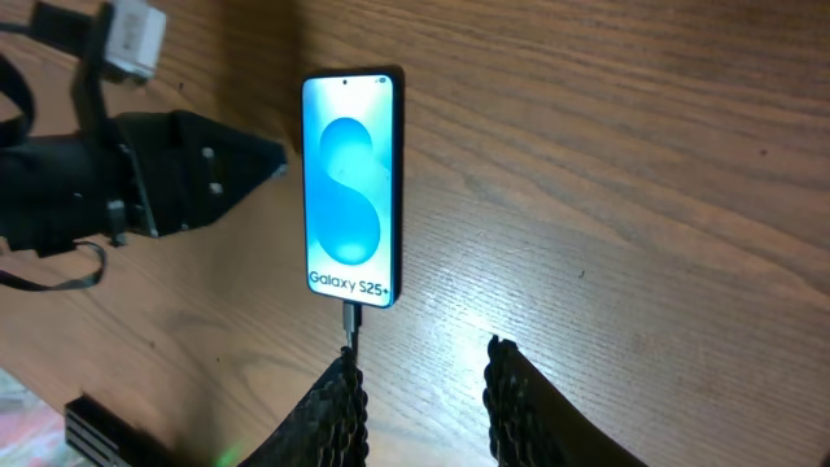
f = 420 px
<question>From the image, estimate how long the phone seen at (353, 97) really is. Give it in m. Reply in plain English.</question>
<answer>Taking its longest dimension, the phone seen at (353, 97) measures about 0.158 meters.</answer>
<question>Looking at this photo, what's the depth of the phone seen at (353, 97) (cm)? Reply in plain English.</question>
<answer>In this image, the depth of the phone seen at (353, 97) is roughly 27.3 centimeters.</answer>
